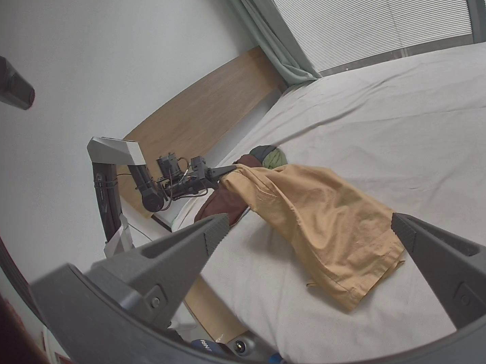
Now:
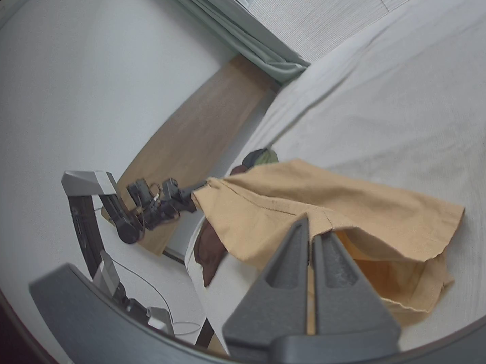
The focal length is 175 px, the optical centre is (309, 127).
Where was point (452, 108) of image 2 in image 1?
[423, 165]
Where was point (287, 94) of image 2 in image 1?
[294, 99]
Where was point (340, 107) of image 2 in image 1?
[347, 134]
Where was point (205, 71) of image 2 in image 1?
[224, 55]
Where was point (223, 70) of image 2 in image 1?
[240, 59]
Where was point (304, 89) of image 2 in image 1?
[313, 101]
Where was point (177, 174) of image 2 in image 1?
[180, 146]
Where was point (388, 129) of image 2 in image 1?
[380, 165]
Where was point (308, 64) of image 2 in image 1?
[318, 77]
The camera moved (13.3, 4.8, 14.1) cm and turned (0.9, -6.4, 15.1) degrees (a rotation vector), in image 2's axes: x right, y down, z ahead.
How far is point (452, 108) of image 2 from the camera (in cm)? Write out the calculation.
Match in image 1: (423, 165)
Lens distortion: too large to triangulate
Depth by eye ≈ 23.2 cm
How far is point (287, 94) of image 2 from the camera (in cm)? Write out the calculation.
Match in image 1: (294, 99)
Lens distortion: small
With the camera's turn undone = (294, 99) rotated by (-0.9, 6.4, -15.1) degrees = (307, 104)
Shift in x = 307 - 287 = 20 px
Pixels from centre = 307 - 309 = -2 px
Depth = (focal length · move right - pixels from centre · move ahead) / shift = (175 · 13.3 - (-2) · 14.1) / 20 = (2327.5 - (-28.2)) / 20 = 2355.7 / 20 = 117.8 cm
